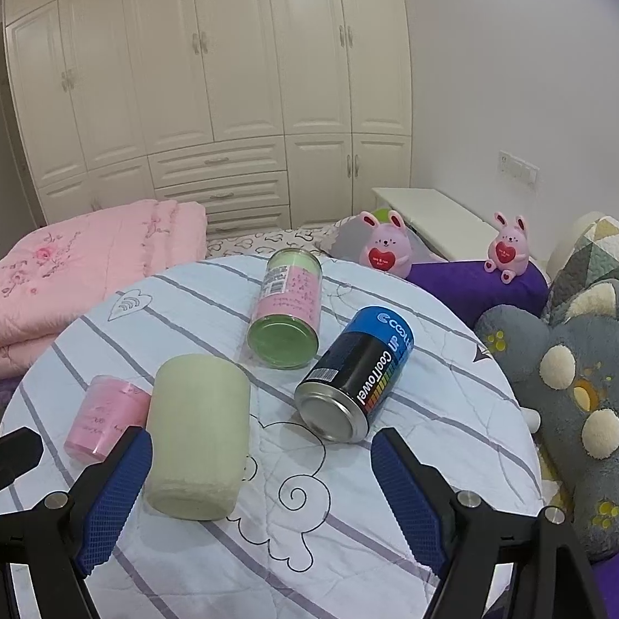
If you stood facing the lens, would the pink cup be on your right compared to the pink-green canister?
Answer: Yes
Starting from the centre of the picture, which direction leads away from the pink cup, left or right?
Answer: Right
